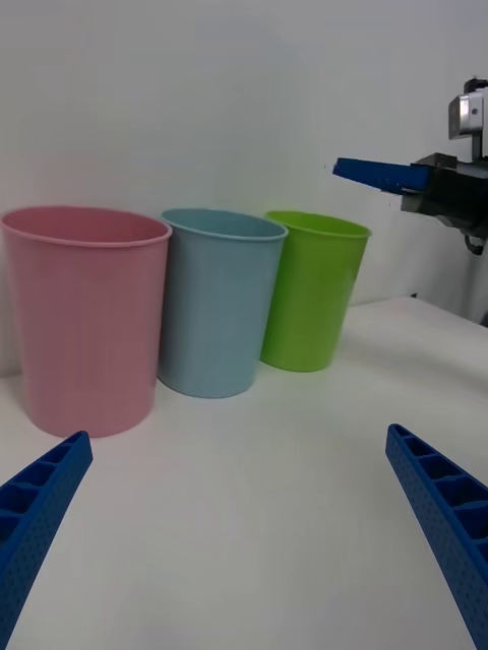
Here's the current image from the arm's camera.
lens-to-spot at pixel (197, 630) distance ... 27.5 centimeters.
distant one of the spot at pixel (128, 255), the spot at pixel (184, 147) ... The spot at pixel (184, 147).
the spot at pixel (86, 369) distance from viewpoint ... 39.9 centimeters.
depth to the spot at pixel (399, 443) ... 13.8 centimeters.
the spot at pixel (193, 447) range from camera ... 43.8 centimeters.
the spot at pixel (123, 221) depth (from camera) ... 49.2 centimeters.
